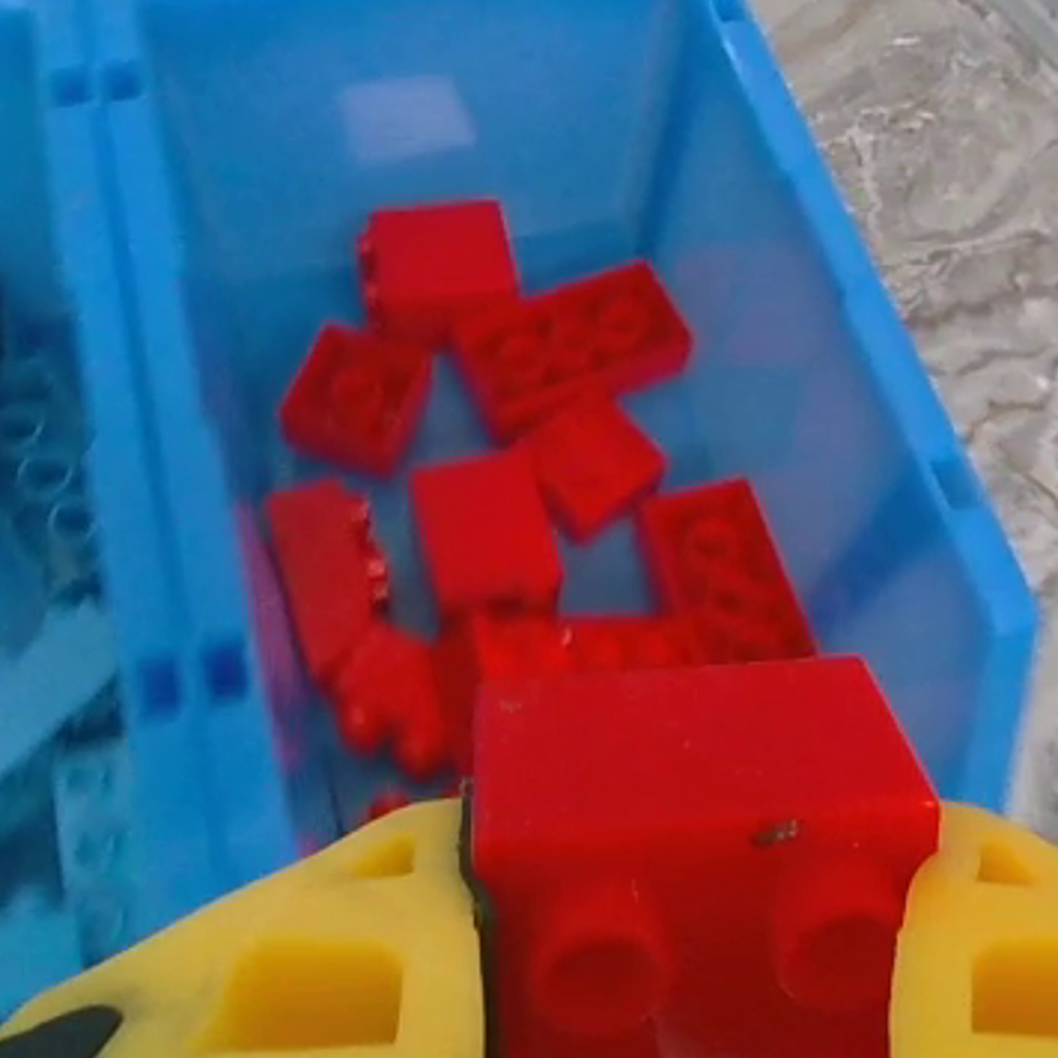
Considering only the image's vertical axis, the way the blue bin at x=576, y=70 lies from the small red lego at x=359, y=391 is up.
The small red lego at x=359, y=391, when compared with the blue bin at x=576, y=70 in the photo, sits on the left.
